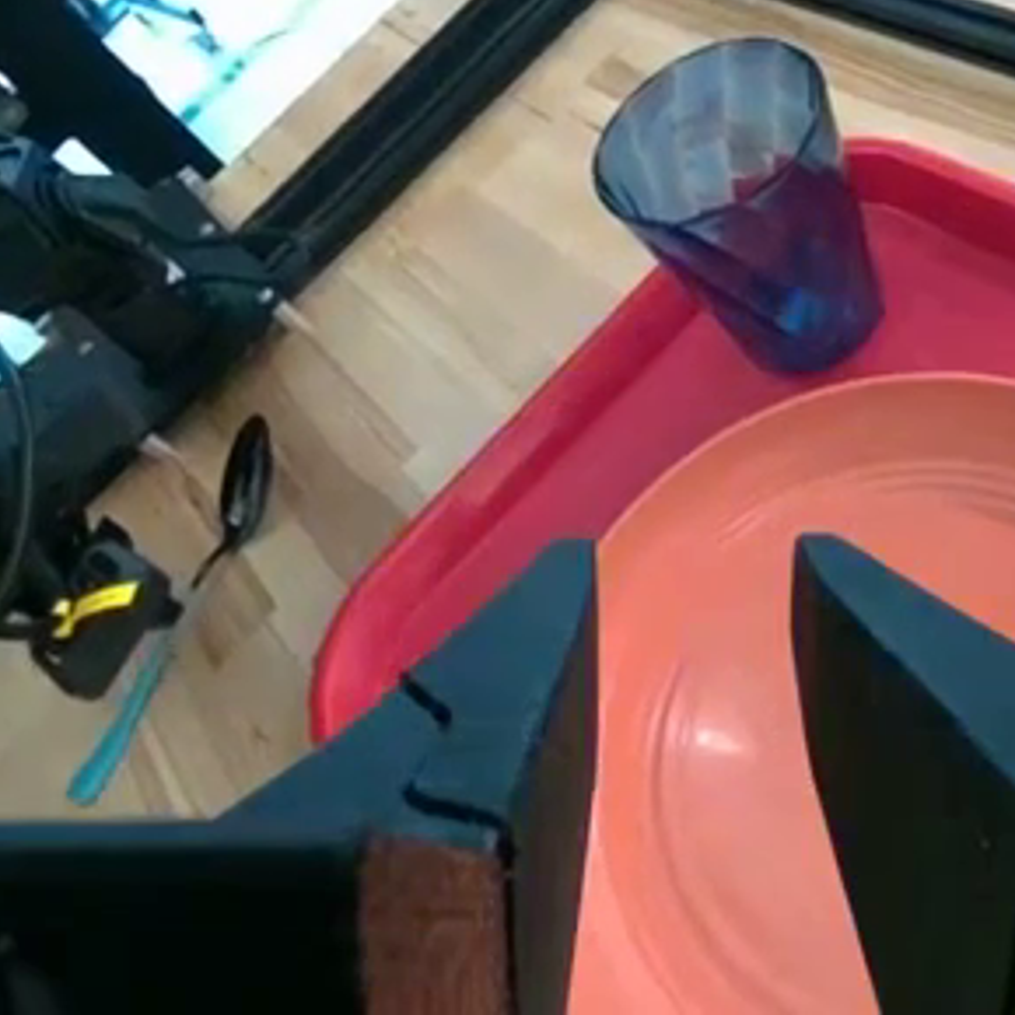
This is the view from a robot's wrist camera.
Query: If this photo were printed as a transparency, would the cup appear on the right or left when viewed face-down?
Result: Left.
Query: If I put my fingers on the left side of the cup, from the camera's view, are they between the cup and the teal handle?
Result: Yes.
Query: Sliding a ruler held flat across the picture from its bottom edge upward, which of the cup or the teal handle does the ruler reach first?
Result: The teal handle.
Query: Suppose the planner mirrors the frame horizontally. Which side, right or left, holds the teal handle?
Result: Right.
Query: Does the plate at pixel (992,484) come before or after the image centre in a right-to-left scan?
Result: Before.
